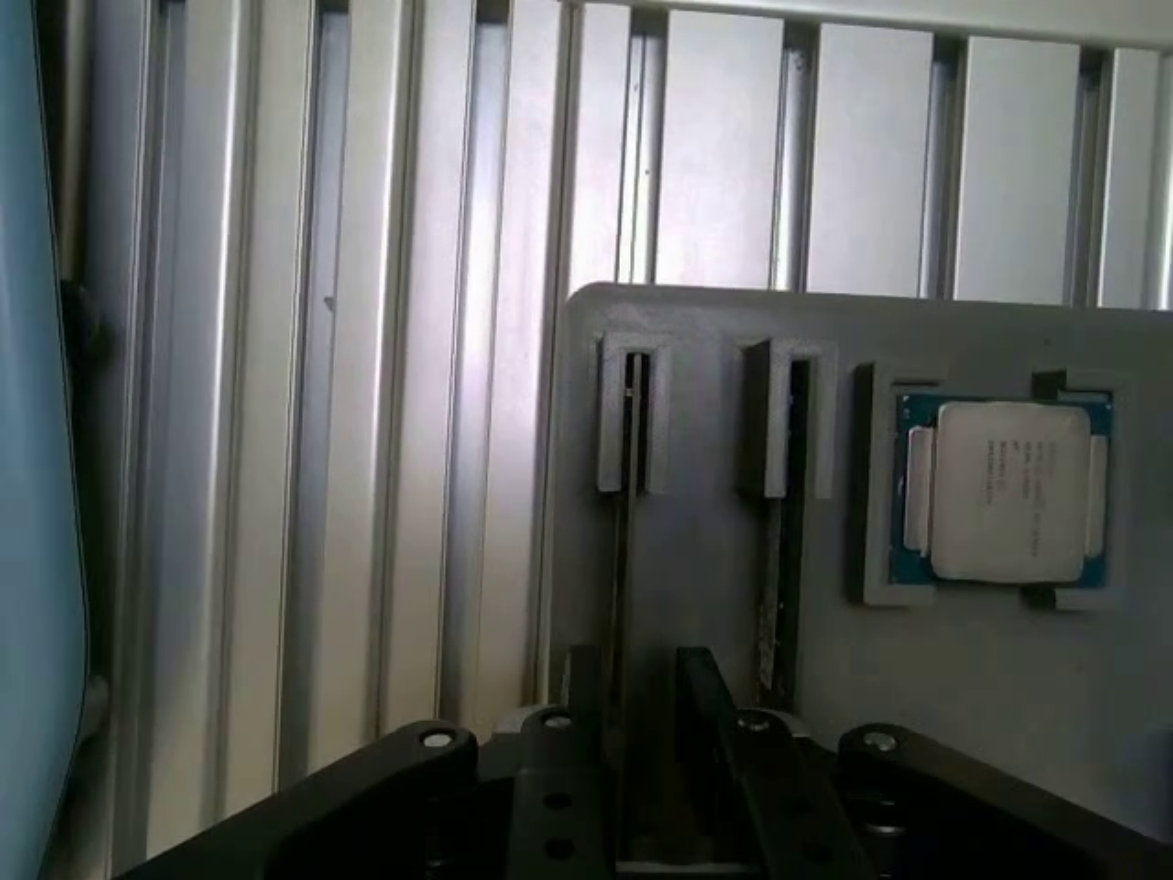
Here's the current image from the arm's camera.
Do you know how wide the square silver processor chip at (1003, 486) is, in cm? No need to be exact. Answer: 4 centimeters.
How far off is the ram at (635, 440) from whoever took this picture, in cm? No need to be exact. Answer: 15 centimeters.
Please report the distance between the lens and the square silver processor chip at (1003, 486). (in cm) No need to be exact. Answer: 17 centimeters.
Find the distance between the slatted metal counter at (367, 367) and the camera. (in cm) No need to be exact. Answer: 18 centimeters.
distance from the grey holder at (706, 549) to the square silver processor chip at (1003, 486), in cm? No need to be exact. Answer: 7 centimeters.
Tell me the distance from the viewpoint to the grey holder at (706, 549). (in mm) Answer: 178 millimeters.
